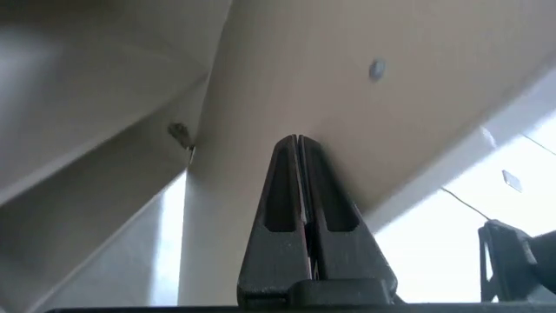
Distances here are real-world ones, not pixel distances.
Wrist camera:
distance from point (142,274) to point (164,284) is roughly 5.6 cm
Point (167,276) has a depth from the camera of 65.7 cm.
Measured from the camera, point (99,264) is 62.3 cm away.
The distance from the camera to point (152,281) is 64.3 cm.
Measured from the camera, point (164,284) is 64.6 cm away.
